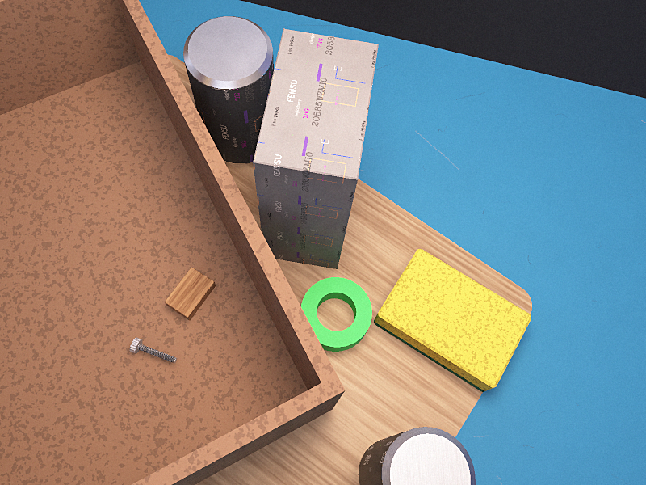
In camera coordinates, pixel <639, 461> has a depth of 471 millimeters.
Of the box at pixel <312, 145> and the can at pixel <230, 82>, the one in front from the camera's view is the box.
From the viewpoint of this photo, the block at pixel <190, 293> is 485 millimeters away.
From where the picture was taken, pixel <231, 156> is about 528 millimeters away.
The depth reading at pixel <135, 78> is 569 millimeters.
